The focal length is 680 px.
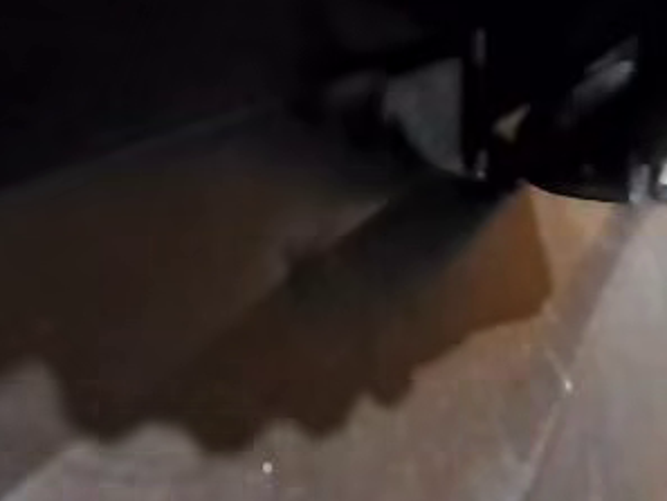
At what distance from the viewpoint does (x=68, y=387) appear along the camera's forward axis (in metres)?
0.089

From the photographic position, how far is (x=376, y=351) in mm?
121

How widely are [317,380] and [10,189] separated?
0.180 feet

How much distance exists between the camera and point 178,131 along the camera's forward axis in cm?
10.1

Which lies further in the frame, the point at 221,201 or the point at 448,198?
the point at 448,198

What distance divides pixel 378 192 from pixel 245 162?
0.136 feet

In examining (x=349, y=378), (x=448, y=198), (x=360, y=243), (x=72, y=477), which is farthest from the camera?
(x=448, y=198)

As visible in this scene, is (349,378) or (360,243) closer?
(349,378)

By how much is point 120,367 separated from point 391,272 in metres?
0.065

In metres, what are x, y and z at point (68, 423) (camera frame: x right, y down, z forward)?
(-0.035, 0.023, 0.086)

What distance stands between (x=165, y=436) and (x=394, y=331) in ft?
0.168

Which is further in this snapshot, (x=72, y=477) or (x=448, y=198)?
(x=448, y=198)

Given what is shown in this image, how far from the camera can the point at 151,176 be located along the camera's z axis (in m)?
0.100

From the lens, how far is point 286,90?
0.454ft

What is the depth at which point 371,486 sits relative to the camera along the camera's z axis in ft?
0.324

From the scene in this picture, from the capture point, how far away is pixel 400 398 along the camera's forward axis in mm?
114

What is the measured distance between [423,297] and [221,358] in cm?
5.1

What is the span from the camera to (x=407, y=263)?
0.479ft

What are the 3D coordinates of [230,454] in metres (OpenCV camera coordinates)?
(-0.014, 0.028, 0.093)

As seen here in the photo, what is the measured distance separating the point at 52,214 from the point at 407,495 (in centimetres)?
6.5

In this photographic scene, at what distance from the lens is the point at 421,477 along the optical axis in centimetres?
10.4

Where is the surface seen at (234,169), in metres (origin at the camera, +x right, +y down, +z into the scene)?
(-0.017, -0.014, 0.117)

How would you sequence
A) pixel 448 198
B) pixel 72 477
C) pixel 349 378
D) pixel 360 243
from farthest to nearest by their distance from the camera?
pixel 448 198
pixel 360 243
pixel 349 378
pixel 72 477
